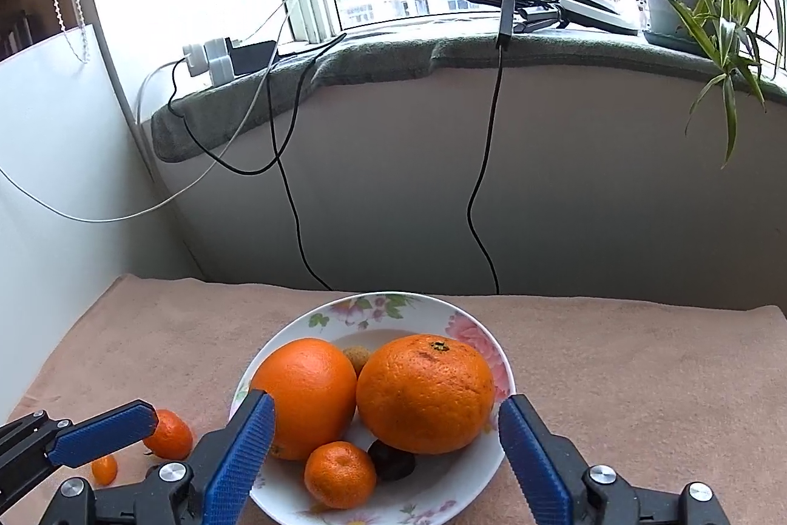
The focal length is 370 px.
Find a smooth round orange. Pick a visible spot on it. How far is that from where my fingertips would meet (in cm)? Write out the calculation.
Where the fingertips would meet: at (387, 403), depth ~ 12.9 cm
Smooth round orange: at (427, 389), depth ~ 16.6 cm
Ahead = object depth - fingertip depth = 16.6 - 12.9 = 3.7 cm
Right of the fingertips ~ 1.9 cm
Down from the fingertips ~ 0.4 cm
Straight-line distance = sqrt(ahead**2 + right**2 + down**2) = sqrt(3.7**2 + 1.9**2 + 0.4**2) = 4.2 cm
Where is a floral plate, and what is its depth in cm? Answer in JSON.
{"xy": [406, 507], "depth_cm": 17.0}
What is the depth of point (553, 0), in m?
0.306
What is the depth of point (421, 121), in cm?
34.0
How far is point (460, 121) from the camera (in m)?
0.329
